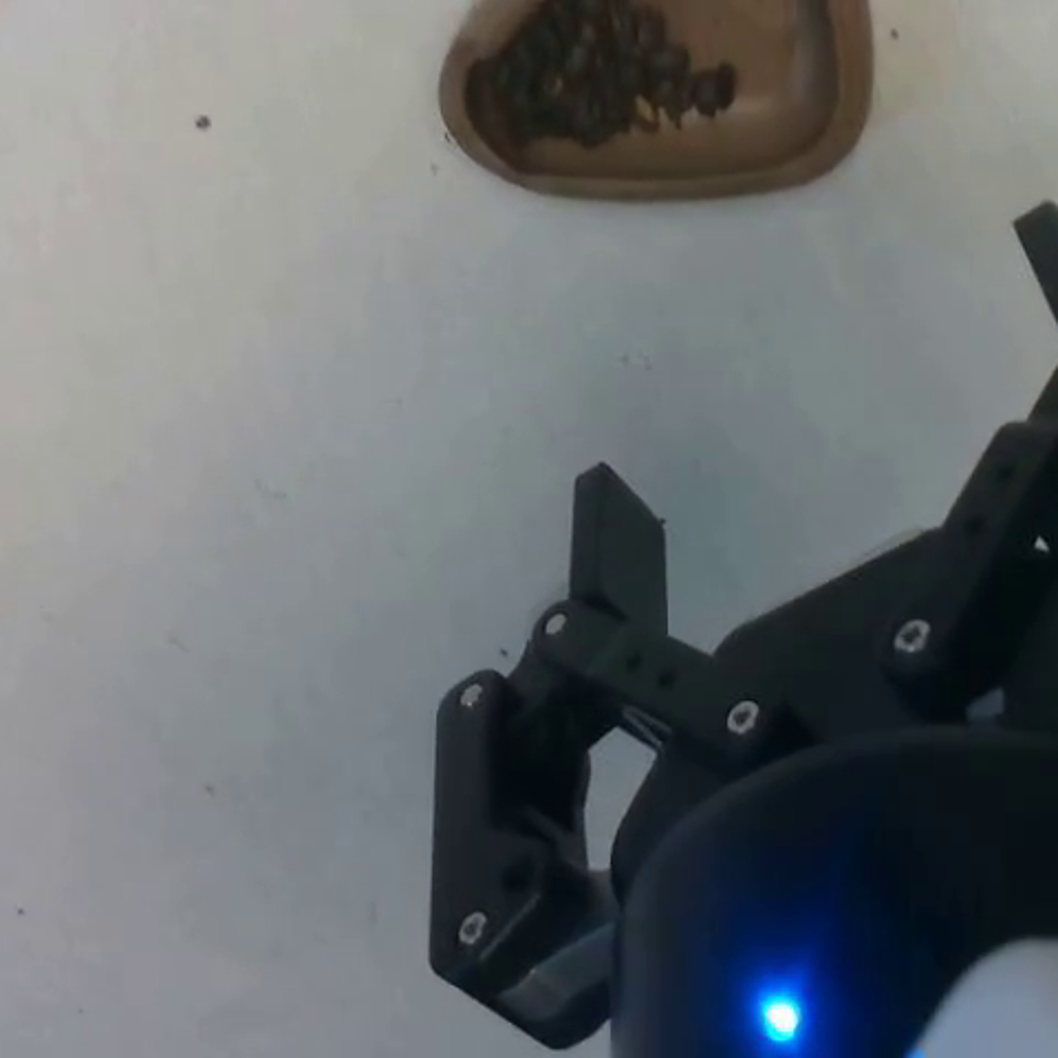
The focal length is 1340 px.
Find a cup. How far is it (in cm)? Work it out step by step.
Location: (807, 111)
Endpoints: (439, 100), (869, 100)
Span in pixels = 869 - 439 = 430 px
Real span ≈ 9.5 cm
Depth = focal length × real span / span in pixels = 1340 × 9.5 / 430 = 29.6 cm
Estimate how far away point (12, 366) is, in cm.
37.1
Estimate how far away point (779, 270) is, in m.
0.344
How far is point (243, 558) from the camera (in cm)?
41.2
